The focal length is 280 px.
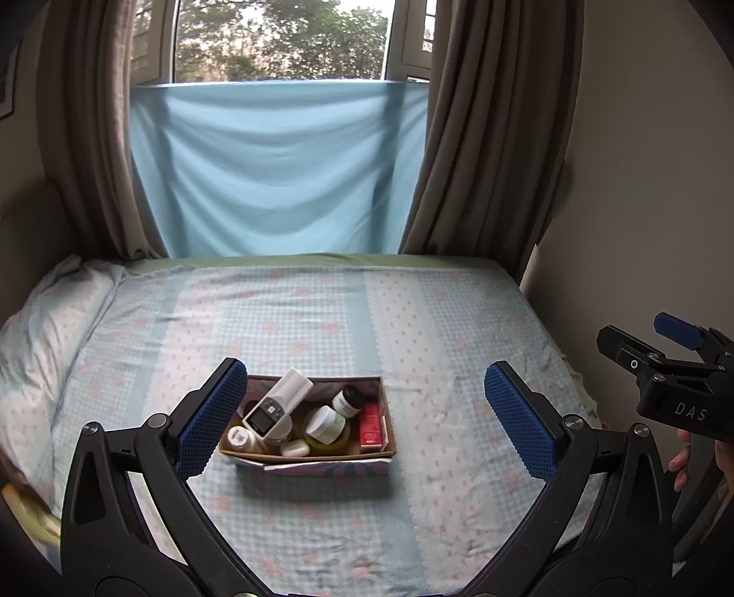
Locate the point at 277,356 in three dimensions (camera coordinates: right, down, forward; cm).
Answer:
(-22.0, 18.3, 66.0)

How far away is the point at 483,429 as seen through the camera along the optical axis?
1.801 ft

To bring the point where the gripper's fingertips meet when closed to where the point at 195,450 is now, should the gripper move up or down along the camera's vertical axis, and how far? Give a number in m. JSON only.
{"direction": "down", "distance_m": 0.021}

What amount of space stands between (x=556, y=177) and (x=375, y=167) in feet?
2.332

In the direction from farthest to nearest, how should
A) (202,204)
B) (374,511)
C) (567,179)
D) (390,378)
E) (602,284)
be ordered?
(202,204) > (567,179) > (602,284) > (390,378) > (374,511)

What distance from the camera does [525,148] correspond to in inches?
33.37

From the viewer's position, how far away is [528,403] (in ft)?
0.266

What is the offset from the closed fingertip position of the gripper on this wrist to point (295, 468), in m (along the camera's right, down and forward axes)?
(-0.125, 0.294, 0.278)

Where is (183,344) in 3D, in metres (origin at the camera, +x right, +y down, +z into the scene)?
(-0.495, 0.170, 0.636)

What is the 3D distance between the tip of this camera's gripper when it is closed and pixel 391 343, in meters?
0.617

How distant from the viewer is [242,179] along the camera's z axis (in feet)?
3.228

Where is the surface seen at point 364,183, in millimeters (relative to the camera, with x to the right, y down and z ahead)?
(-10, -391, 1084)

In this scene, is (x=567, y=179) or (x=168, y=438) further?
(x=567, y=179)

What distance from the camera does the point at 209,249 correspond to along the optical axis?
1135 millimetres

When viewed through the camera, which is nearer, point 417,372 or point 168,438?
point 168,438

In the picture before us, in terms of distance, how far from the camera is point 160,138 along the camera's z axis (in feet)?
2.600

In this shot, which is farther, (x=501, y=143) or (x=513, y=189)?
(x=513, y=189)

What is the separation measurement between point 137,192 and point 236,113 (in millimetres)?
520

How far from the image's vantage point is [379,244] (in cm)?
126.8

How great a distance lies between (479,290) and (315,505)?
31.82 inches

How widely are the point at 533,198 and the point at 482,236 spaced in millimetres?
275

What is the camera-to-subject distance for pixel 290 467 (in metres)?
0.390

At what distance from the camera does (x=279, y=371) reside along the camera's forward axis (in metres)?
0.628

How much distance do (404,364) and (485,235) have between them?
2.297ft

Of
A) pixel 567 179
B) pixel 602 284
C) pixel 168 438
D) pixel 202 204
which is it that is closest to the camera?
pixel 168 438

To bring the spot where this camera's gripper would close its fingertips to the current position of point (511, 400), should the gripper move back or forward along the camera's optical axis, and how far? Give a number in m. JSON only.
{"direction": "back", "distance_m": 0.040}

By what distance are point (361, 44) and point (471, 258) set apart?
0.951 meters
